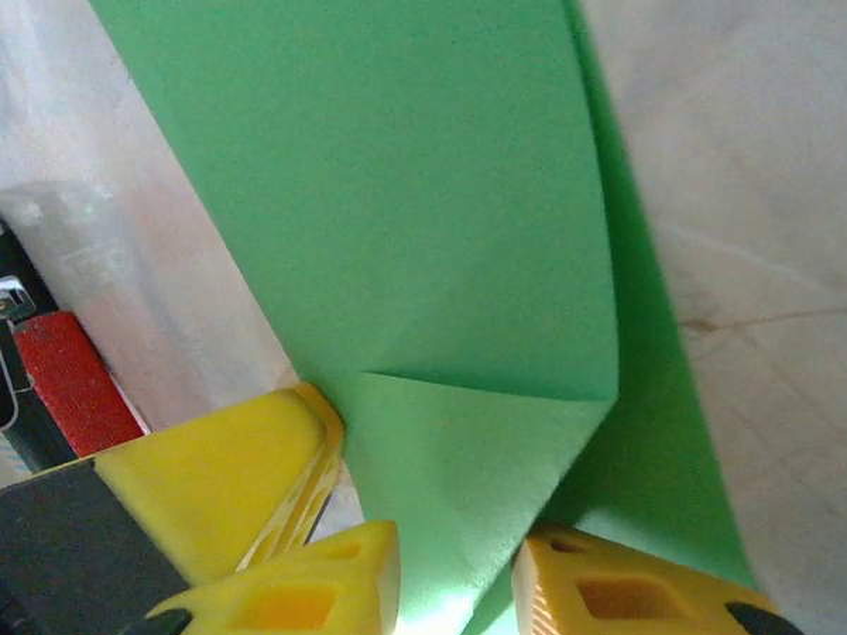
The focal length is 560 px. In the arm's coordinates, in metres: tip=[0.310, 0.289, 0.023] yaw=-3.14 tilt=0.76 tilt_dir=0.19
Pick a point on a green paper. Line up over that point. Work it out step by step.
Green paper: pixel (387, 158)
Spot straight below the gripper: (488, 517)
Error right in the image ≈ -0.019 m
Error up in the image ≈ 0.060 m
Image right, in the arm's axes = (cos(yaw), sin(yaw)) = (cos(-3.14), sin(-3.14)) = (-1.000, -0.002)
Image up, in the arm's axes = (-sin(yaw), cos(yaw)) = (0.002, -1.000)
Move = error right · image right + error up · image up = -0.019 · (-1.000, -0.002) + 0.060 · (0.002, -1.000) = (0.019, -0.060) m
New position = tip + move = (0.310, 0.289) + (0.019, -0.060) = (0.329, 0.229) m
Length of the move = √(0.019² + (-0.060)²) = 0.063 m
Lined up before the move (within 0.02 m)? 0.063 ≥ 0.02, so no
